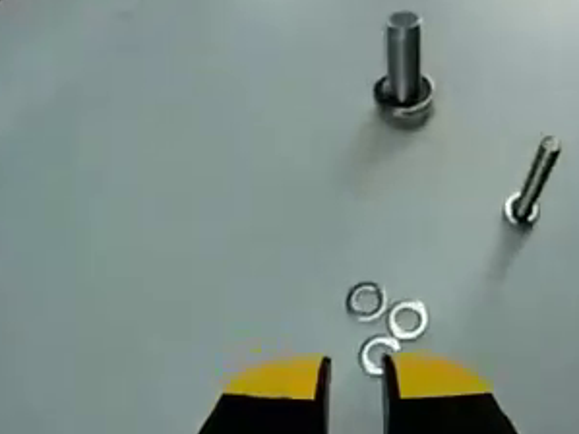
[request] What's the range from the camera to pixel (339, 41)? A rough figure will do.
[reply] 28 centimetres
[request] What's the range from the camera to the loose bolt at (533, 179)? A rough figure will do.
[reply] 15 centimetres
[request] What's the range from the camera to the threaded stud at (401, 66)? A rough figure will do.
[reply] 20 centimetres
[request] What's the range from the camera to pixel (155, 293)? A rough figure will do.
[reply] 22 centimetres
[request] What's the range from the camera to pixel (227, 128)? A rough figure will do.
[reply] 26 centimetres
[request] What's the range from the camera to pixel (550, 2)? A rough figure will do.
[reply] 26 centimetres
